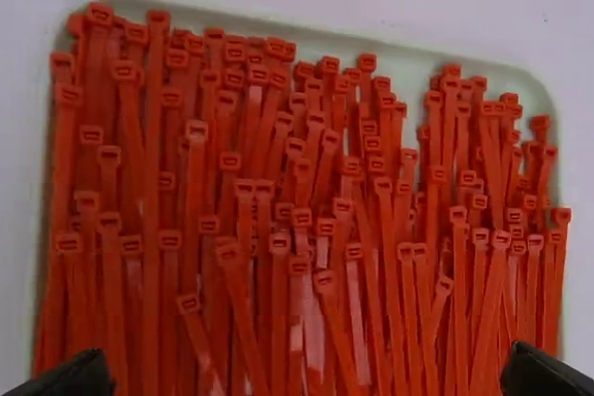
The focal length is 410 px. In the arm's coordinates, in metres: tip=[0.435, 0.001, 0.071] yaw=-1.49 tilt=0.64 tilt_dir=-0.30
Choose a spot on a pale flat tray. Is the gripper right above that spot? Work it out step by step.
Pale flat tray: pixel (419, 66)
Spot straight below the gripper: (255, 324)
Offset right in the image ≈ 0.090 m
Offset up in the image ≈ 0.133 m
Image right, in the arm's axes = (cos(yaw), sin(yaw)) = (cos(-1.49), sin(-1.49)) = (0.081, -0.997)
Image up, in the arm's axes = (-sin(yaw), cos(yaw)) = (0.997, 0.081)
Move = offset right · image right + offset up · image up = 0.090 · (0.081, -0.997) + 0.133 · (0.997, 0.081) = (0.140, -0.079) m
New position = tip + move = (0.435, 0.001) + (0.140, -0.079) = (0.575, -0.078) m
Distance to move = √(0.140² + (-0.079)²) = 0.161 m
Lined up (within 0.02 m)? 0.161 ≥ 0.02, so no
